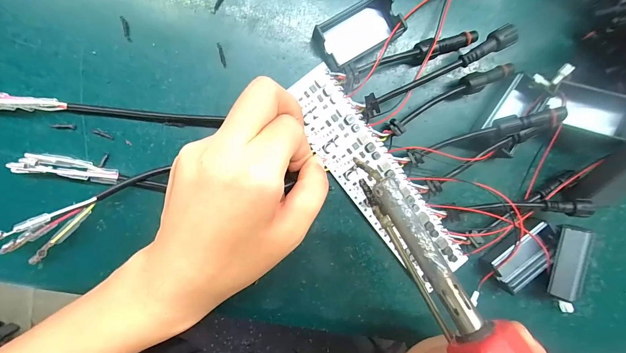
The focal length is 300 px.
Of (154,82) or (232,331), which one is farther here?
(232,331)

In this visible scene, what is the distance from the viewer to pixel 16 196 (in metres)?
0.187

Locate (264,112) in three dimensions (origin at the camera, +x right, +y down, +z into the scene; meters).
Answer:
(-0.025, -0.033, 0.154)

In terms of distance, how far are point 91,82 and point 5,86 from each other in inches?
1.88

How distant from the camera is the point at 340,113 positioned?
203mm

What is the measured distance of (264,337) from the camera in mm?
294

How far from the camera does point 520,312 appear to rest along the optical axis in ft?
0.770

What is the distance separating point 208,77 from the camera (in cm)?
19.4

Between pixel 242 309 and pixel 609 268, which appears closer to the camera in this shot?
pixel 242 309

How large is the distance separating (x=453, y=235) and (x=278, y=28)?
0.621 ft

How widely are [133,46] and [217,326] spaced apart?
24.6 centimetres

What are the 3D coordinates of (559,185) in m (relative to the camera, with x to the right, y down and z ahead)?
(0.176, 0.006, 0.214)

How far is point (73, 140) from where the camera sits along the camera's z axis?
18.9 cm

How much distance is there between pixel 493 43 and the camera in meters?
0.181

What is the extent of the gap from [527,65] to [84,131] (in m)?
0.303

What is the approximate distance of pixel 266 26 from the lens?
0.641ft

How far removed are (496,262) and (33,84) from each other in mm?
324

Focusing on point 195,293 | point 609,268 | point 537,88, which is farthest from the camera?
point 609,268

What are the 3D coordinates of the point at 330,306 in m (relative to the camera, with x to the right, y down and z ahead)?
(0.013, 0.094, 0.217)

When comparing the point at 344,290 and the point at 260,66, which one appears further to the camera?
the point at 344,290

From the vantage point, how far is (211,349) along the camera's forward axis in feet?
0.903

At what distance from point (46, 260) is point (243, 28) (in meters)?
0.198

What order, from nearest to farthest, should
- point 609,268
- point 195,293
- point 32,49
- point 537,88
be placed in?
1. point 195,293
2. point 32,49
3. point 537,88
4. point 609,268
